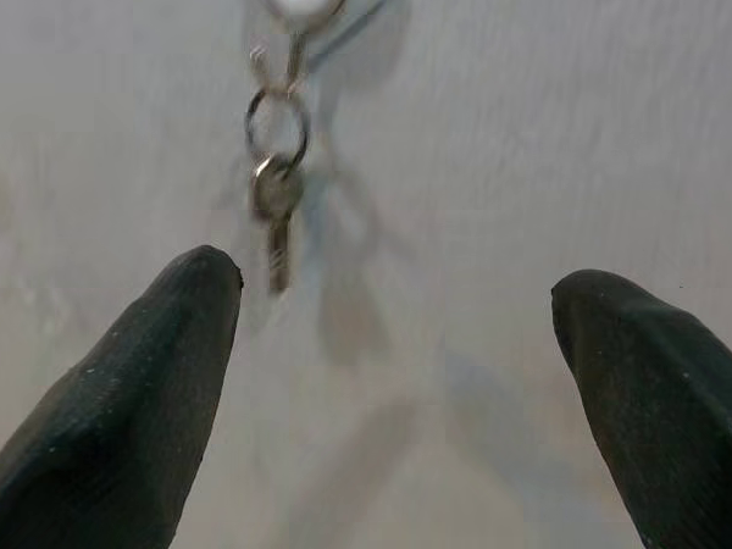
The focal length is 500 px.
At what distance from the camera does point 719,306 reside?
130 mm

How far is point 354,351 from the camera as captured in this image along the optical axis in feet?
0.657

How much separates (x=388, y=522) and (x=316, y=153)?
16.3 cm

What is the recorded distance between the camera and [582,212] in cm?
13.8

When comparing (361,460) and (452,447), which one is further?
(361,460)

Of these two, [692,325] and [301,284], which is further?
[301,284]

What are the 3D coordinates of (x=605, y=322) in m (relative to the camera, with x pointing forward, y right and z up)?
(0.082, 0.040, -0.008)

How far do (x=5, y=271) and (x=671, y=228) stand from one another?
1.299 ft

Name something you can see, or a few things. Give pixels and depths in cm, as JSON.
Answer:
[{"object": "keys", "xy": [276, 209], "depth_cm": 19.1}]

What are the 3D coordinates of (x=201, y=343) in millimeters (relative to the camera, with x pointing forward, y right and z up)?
(78, -25, -11)

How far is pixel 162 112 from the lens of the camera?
210 millimetres

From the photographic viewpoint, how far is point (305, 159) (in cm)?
17.8

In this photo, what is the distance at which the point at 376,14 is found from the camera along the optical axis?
0.147m

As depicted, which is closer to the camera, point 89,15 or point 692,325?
point 692,325

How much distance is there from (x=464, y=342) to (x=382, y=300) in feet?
0.109

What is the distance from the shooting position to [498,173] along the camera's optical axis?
0.146 m

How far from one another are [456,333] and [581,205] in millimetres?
60

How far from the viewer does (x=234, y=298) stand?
9.6 centimetres
